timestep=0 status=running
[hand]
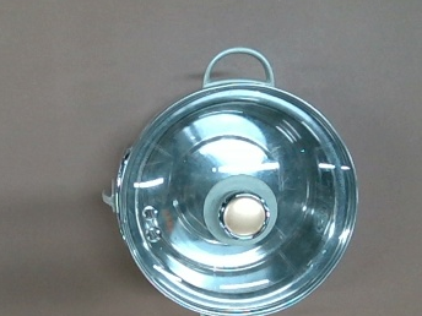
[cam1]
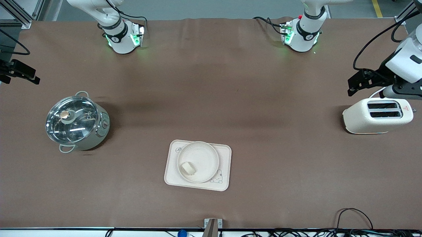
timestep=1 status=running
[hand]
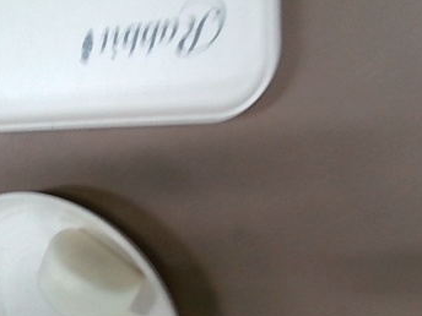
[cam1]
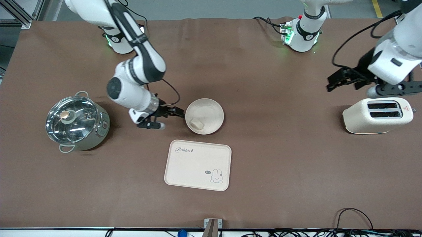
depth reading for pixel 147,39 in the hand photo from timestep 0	591 millimetres
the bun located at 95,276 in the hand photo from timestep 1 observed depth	264 millimetres
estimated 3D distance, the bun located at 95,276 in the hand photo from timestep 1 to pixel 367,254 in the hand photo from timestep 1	149 millimetres
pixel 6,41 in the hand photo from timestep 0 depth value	579 millimetres
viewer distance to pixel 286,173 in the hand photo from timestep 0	570 millimetres
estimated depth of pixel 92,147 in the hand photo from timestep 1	284 millimetres
